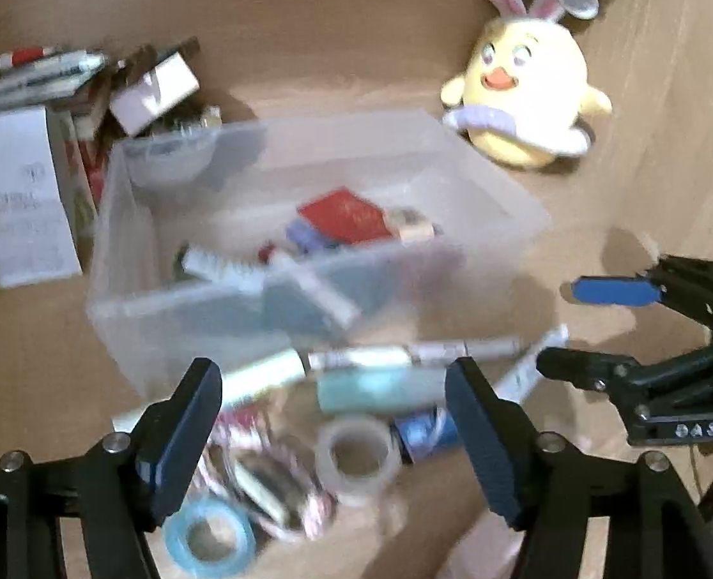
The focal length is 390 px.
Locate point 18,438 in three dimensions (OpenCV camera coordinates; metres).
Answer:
(-0.192, 0.092, 0.152)

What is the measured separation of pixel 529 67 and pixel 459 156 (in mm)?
161

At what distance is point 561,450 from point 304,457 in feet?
0.463

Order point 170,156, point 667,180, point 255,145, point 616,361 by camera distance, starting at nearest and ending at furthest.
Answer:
1. point 616,361
2. point 170,156
3. point 255,145
4. point 667,180

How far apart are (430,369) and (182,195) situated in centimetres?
22.5

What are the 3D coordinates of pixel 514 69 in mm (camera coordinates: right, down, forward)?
(169, -225, 339)

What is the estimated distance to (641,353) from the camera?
0.249m

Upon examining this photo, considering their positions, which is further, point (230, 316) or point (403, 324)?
point (403, 324)

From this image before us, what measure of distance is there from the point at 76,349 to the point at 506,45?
0.474 metres

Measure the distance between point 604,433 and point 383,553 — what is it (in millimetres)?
156

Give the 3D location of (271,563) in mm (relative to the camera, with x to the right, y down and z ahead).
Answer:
(-36, 125, 144)

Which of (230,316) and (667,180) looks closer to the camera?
(230,316)

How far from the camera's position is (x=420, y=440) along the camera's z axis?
190 mm

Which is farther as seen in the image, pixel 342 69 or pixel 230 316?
pixel 342 69

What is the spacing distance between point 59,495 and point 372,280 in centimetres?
16.6

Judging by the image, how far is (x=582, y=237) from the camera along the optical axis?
0.346m

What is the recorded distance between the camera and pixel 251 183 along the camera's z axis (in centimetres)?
30.2

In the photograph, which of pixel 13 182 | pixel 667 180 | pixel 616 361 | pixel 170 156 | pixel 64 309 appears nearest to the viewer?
pixel 616 361

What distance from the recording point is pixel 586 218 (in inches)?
14.69

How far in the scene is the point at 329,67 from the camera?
1.231ft

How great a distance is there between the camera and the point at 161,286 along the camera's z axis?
0.246 meters

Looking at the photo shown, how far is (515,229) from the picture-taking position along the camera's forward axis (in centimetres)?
22.0

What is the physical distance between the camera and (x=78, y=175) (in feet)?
0.778
